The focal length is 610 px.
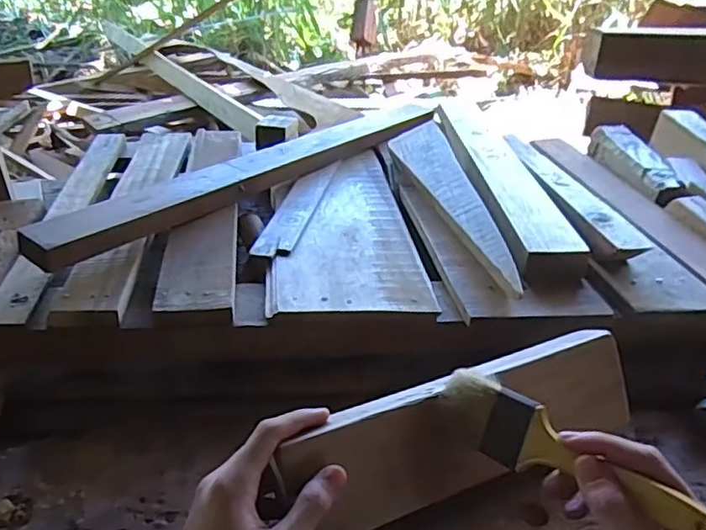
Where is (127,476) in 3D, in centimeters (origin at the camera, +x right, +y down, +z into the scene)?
(-17.3, 16.2, 43.9)

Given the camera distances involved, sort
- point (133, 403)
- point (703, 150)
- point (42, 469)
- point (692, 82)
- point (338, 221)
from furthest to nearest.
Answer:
point (692, 82) > point (703, 150) > point (338, 221) > point (133, 403) > point (42, 469)

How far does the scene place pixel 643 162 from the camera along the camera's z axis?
83.6 centimetres

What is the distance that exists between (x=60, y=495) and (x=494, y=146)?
654mm

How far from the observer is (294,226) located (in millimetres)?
653

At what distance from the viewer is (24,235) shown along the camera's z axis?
50.6 centimetres

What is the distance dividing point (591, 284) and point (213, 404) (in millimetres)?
369

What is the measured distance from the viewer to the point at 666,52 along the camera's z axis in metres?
1.826

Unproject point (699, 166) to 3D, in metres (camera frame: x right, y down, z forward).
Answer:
(0.453, -0.127, 0.870)

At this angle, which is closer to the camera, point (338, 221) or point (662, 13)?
point (338, 221)

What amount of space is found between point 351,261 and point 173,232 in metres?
0.184

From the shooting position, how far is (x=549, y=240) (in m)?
0.603

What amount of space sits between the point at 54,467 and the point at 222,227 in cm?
28.3

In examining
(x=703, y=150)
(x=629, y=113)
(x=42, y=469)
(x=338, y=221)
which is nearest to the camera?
(x=42, y=469)

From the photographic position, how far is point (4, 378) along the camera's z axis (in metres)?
0.509

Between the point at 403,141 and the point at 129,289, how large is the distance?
0.439 m

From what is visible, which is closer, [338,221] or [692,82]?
[338,221]

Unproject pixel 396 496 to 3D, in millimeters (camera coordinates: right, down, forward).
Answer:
(28, 155, 403)

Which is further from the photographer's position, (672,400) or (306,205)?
(306,205)

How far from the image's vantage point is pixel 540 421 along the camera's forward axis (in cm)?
39.0

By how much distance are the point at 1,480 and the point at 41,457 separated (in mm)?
33

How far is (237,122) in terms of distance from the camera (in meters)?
1.694

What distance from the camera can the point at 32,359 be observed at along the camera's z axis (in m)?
0.527
